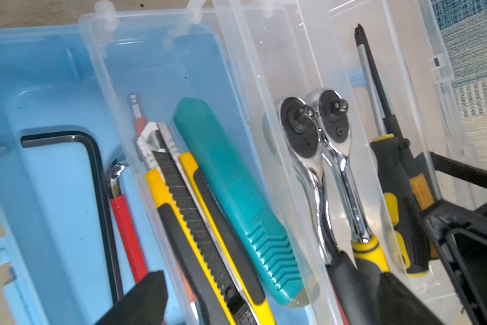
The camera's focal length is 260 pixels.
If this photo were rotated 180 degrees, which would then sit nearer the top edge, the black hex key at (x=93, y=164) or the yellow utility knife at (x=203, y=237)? The yellow utility knife.
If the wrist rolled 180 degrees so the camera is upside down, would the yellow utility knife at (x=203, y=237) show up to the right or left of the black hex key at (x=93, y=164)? Left.
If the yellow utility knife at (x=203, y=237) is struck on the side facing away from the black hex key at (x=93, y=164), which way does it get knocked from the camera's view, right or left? Left.
